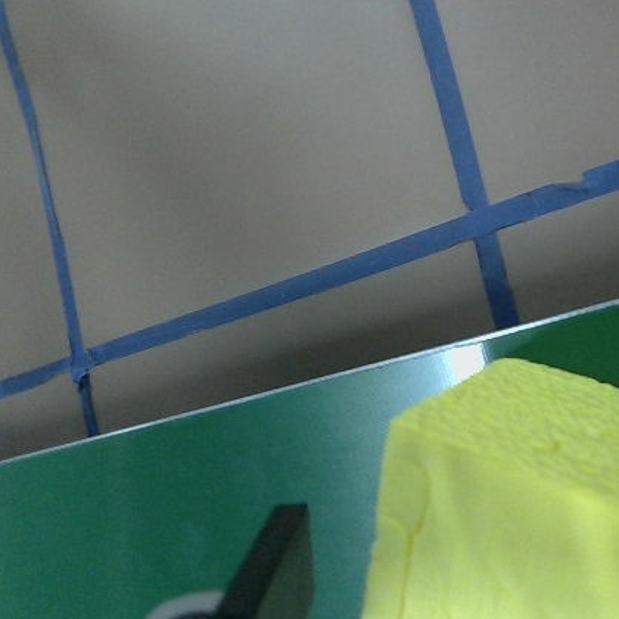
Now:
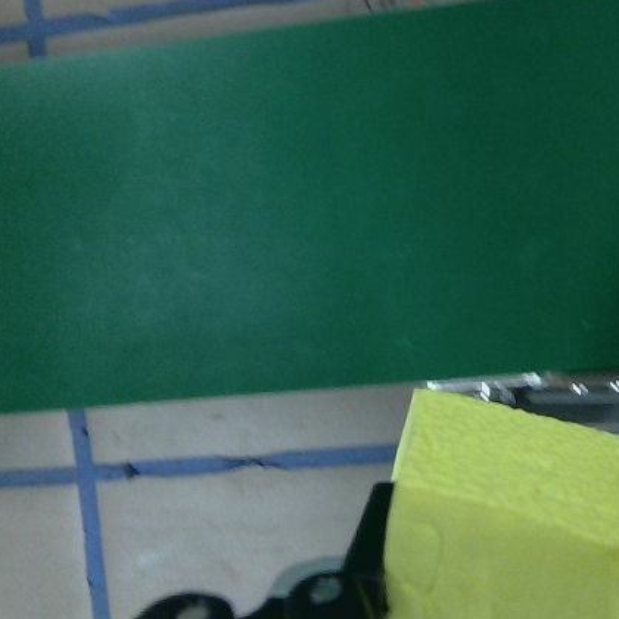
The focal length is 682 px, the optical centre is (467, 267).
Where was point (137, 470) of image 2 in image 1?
out of view
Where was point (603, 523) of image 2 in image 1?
moved
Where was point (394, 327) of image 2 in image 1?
out of view
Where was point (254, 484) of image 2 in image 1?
out of view
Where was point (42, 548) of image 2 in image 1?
out of view
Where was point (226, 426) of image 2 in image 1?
out of view
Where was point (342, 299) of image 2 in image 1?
out of view
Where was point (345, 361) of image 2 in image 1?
out of view
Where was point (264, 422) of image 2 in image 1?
out of view
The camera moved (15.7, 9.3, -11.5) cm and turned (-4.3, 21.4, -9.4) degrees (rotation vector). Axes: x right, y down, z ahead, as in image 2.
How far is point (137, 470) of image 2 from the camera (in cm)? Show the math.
Same point in image 1: out of view, so can't triangulate
Depth by eye ≈ 37.1 cm
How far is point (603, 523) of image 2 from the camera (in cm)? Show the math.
Same point in image 1: it moved, so can't triangulate
Depth by eye ≈ 13.2 cm
